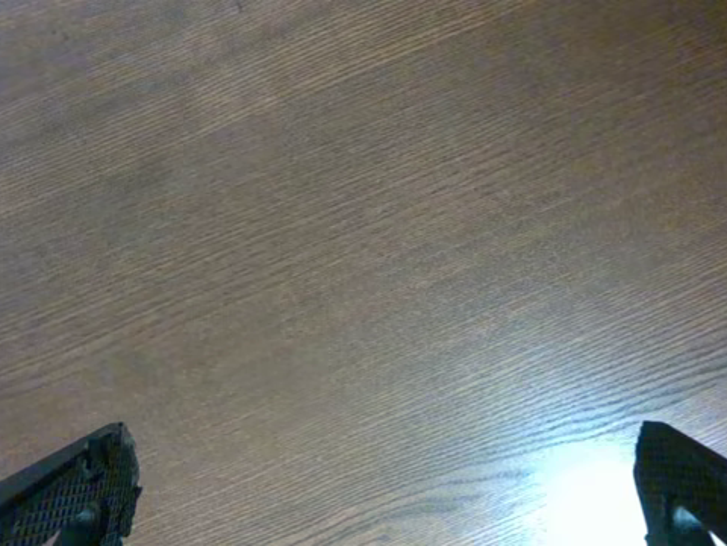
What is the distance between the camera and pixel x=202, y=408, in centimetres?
30.1
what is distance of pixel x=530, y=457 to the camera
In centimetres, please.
30.4
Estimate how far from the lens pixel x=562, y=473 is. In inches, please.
12.0
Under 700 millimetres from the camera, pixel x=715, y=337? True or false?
True
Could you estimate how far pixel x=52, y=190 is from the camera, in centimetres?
30.6
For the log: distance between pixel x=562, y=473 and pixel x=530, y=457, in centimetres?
2.3
